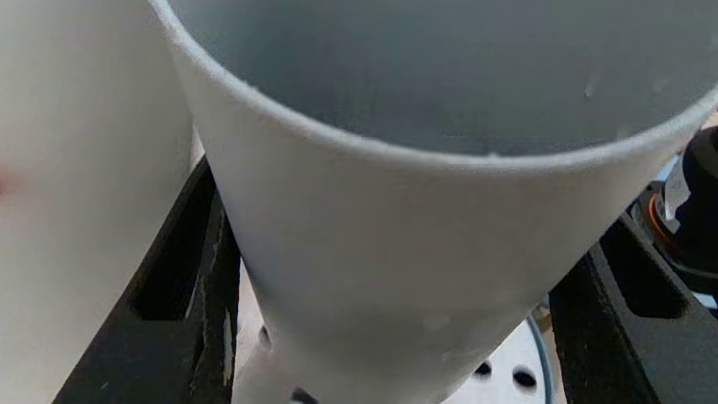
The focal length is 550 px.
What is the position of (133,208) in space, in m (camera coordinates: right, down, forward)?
(-0.047, 0.001, 0.112)

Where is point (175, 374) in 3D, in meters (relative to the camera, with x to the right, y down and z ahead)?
(-0.027, 0.025, 0.080)

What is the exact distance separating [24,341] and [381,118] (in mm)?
98

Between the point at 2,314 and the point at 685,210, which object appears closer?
the point at 2,314

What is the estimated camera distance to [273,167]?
2.45 inches

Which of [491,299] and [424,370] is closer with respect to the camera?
[491,299]

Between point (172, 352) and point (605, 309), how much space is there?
0.070 meters

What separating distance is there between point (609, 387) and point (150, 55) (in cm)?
9.6

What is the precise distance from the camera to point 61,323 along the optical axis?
0.395 ft

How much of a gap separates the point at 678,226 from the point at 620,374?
35.4 cm

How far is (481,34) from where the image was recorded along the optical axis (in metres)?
0.117

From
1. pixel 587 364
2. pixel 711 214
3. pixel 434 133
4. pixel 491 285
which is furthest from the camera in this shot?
pixel 711 214

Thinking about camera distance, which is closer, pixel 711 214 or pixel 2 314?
pixel 2 314

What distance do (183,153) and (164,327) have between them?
0.044 m

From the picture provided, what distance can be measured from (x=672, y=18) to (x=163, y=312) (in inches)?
3.74

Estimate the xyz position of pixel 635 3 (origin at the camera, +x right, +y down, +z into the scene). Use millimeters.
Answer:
(45, -32, 88)

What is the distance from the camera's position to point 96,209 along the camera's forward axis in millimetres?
104

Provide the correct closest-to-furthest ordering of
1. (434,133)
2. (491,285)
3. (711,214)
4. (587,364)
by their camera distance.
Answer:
1. (491,285)
2. (587,364)
3. (434,133)
4. (711,214)

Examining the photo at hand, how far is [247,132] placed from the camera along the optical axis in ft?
0.196

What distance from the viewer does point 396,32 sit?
12.5 centimetres

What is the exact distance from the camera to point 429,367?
11.0cm

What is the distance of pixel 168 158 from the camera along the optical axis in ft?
0.366

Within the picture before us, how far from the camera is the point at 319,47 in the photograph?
12.7 cm
